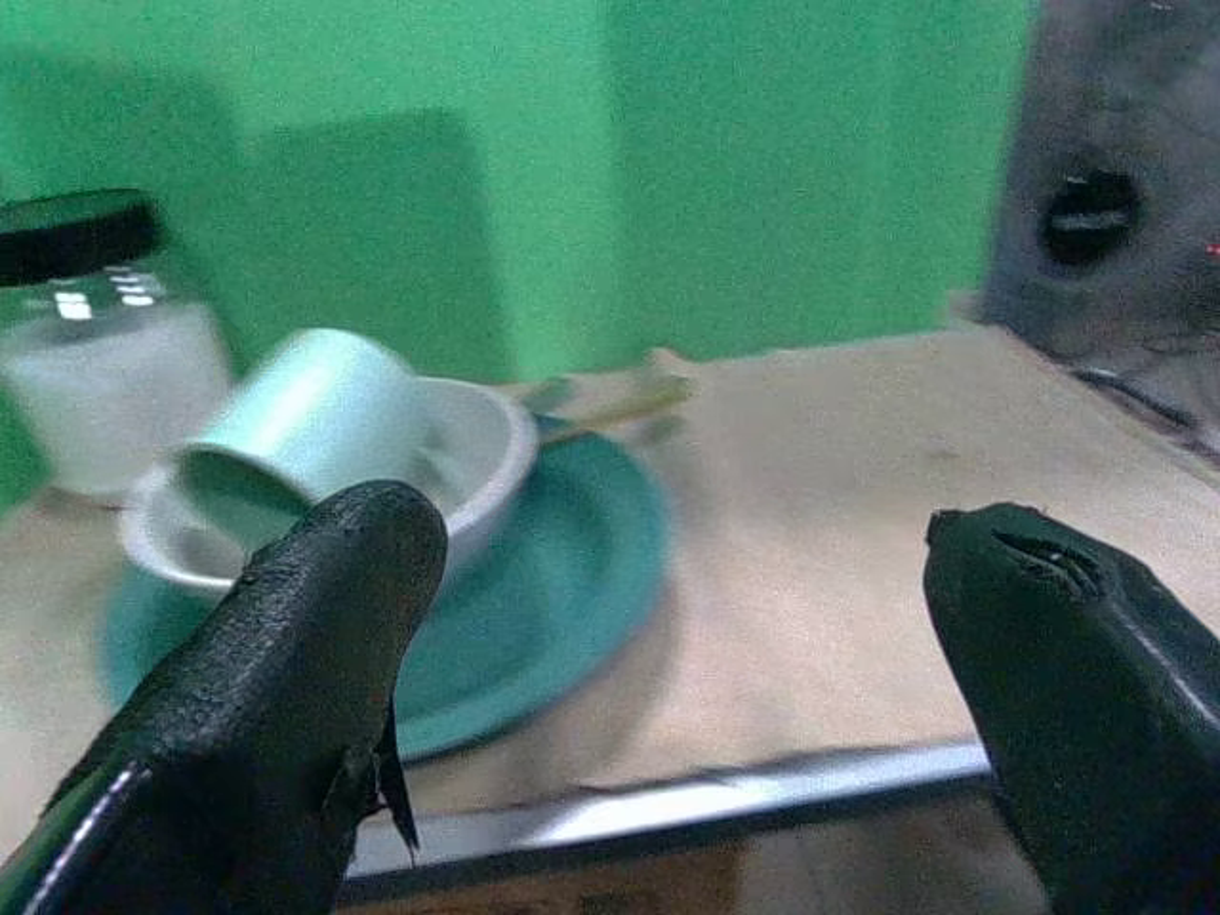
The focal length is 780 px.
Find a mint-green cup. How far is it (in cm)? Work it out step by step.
Pixel: (328, 418)
Endpoints: (221, 529), (402, 360)
Size in pixels = sqrt((402 - 221)**2 + (529 - 360)**2) = 248 px
Actual size ~ 10.1 cm
Depth = focal length * actual size / size in pixels = 780 * 10.1 / 248 = 31.8 cm
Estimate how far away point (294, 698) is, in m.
0.065
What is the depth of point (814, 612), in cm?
31.8
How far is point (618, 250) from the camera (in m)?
0.495
